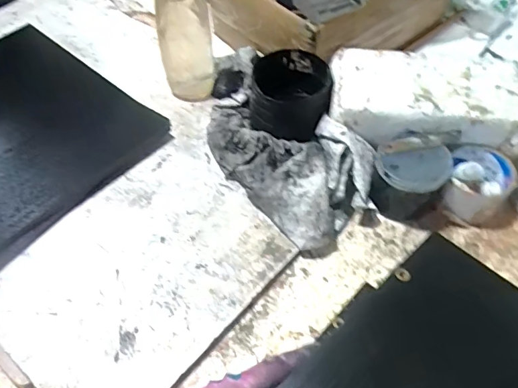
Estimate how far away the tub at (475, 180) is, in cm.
55.4
